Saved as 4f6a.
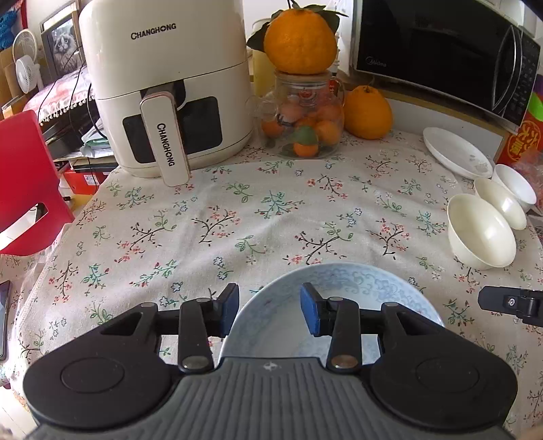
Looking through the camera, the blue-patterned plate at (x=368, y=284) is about 0.203 meters away.
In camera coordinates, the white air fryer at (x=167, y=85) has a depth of 0.244 meters.
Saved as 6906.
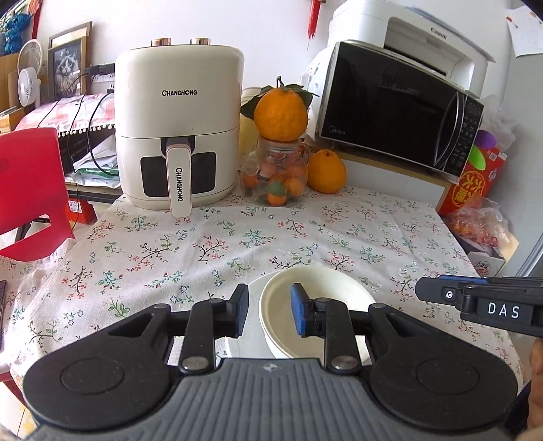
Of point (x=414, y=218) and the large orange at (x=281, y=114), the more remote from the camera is point (x=414, y=218).
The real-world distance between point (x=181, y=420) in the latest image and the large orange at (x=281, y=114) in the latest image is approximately 0.428 meters.
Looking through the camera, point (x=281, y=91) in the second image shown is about 0.396 meters away.
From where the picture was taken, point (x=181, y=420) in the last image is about 0.039 meters away.
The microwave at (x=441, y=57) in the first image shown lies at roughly 0.313 meters from the camera.
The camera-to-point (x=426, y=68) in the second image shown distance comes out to 0.436 meters.
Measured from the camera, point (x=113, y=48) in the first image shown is 0.197 meters away.
